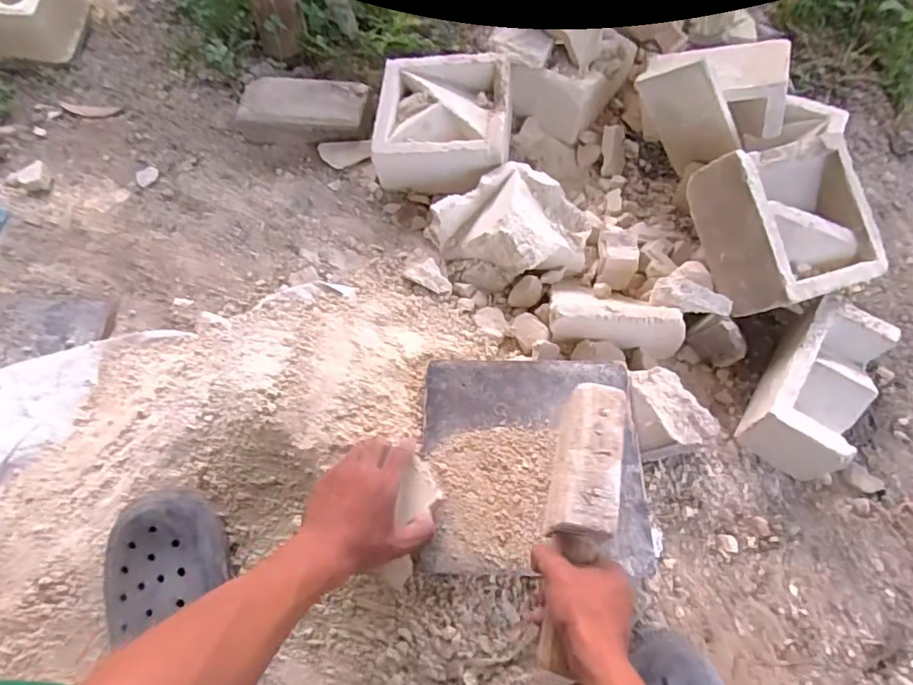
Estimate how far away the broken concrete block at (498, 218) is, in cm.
83.4
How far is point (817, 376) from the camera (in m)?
0.67
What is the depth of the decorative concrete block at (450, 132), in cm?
91.6
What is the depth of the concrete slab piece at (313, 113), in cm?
95.0
